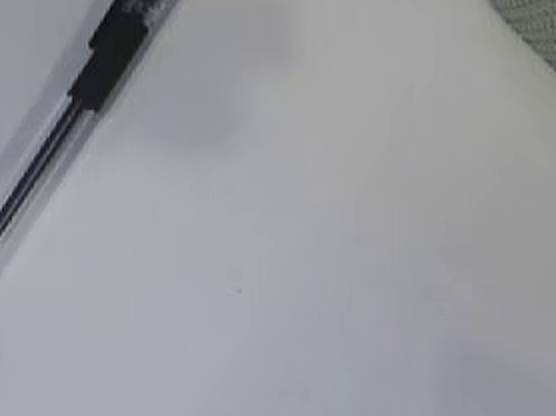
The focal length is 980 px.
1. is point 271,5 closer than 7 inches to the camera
No.
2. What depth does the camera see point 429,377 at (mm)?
About 322 millimetres.
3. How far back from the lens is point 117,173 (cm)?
About 29.7 centimetres.
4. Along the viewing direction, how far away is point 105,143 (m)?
About 0.296 metres.
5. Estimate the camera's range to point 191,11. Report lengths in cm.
About 30.8 centimetres.
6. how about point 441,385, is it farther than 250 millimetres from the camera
Yes.
